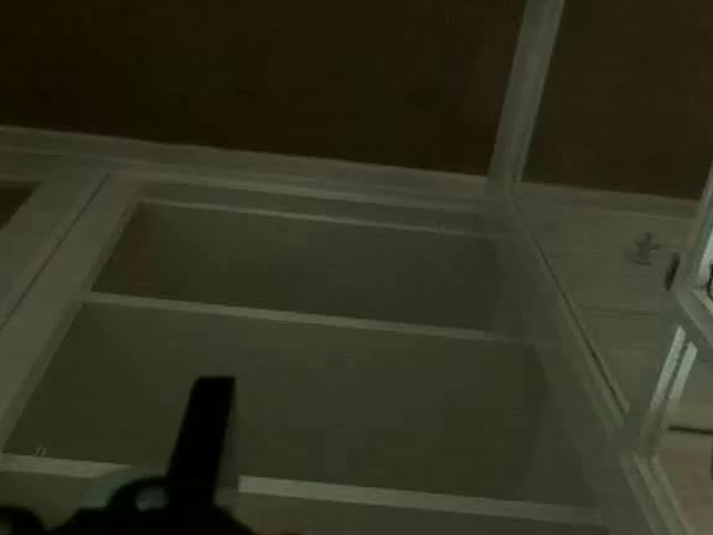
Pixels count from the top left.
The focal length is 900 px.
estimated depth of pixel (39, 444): 79.2cm.
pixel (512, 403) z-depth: 97.8cm.
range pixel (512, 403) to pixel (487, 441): 5.2cm.
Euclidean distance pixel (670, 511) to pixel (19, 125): 102.8cm.
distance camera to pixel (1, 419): 69.3cm.
